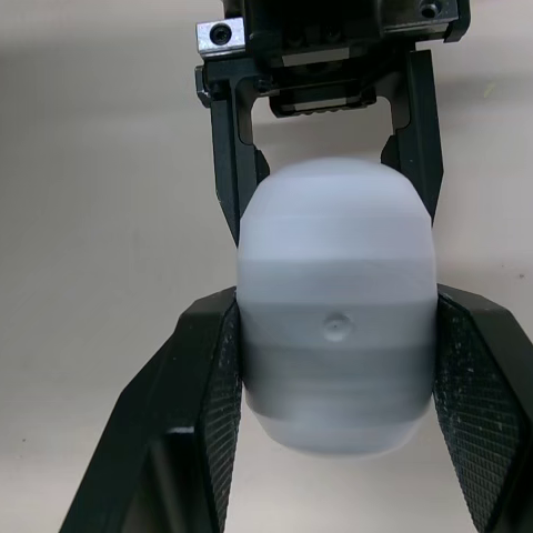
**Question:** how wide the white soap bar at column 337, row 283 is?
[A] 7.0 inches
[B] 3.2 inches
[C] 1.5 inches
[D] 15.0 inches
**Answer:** C

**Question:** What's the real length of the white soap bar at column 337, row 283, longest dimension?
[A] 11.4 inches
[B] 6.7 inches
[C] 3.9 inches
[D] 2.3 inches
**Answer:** D

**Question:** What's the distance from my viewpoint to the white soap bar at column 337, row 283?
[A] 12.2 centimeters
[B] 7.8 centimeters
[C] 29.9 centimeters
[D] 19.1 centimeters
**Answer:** B

